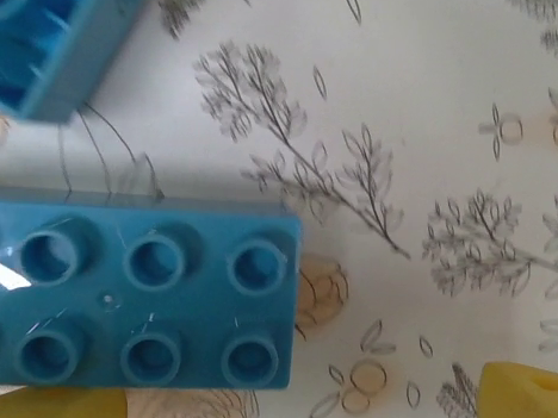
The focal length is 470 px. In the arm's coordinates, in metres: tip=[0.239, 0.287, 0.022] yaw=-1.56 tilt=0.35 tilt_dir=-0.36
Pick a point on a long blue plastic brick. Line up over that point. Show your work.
Long blue plastic brick: at (103, 289)
Going straight down, the gripper lands at: (296, 366)
Error right in the picture ≈ -0.034 m
Error up in the picture ≈ 0.025 m
Picture right, in the arm's axes = (cos(yaw), sin(yaw)) = (cos(-1.56), sin(-1.56)) = (0.011, -1.000)
Picture up, in the arm's axes = (-sin(yaw), cos(yaw)) = (1.000, 0.011)
Move = error right * picture right + error up * picture up = -0.034 * (0.011, -1.000) + 0.025 * (1.000, 0.011) = (0.025, 0.034) m
New position = tip + move = (0.239, 0.287) + (0.025, 0.034) = (0.264, 0.321) m
Length of the move = sqrt(0.025^2 + 0.034^2) = 0.042 m
Lined up before the move (within 0.02 m)? 0.042 >= 0.02, so no
